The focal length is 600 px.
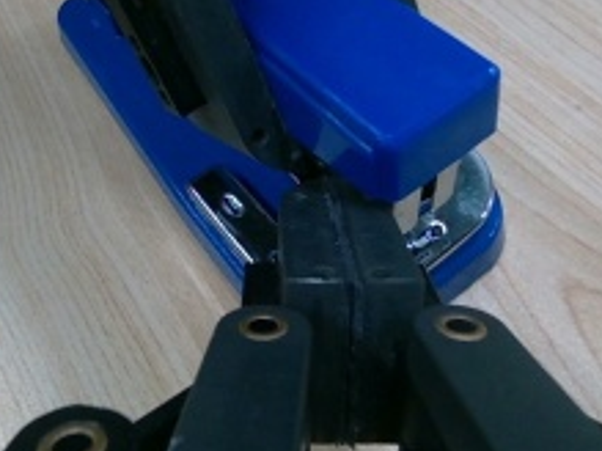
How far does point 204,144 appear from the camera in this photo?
0.137 metres

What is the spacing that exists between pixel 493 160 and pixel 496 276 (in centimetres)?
3.1

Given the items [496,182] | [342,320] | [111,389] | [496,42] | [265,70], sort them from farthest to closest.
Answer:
[496,42] > [496,182] > [111,389] > [265,70] > [342,320]

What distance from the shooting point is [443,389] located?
5.8cm

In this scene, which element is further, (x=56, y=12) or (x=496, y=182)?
(x=56, y=12)

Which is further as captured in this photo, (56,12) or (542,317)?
(56,12)

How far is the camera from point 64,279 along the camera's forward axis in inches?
5.26

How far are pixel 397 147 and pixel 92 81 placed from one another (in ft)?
0.366

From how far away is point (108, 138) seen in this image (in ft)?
0.508

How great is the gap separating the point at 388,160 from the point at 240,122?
2.7cm

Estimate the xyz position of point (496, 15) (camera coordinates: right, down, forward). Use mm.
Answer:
(56, -61, 171)

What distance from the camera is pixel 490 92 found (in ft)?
0.276

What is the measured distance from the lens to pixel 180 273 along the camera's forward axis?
0.435 feet

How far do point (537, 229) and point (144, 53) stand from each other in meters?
0.092

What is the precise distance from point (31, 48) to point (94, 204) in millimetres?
66

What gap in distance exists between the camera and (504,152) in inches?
5.73

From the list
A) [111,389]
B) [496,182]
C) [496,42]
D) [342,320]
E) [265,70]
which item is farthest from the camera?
[496,42]

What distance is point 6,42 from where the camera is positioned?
0.177 meters

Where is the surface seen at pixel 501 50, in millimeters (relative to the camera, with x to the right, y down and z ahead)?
(55, -48, 164)

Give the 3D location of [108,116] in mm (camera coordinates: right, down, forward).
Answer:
(-52, -30, 159)

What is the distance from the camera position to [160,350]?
0.124 meters

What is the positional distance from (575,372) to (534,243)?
2.8cm

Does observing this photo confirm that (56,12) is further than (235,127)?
Yes
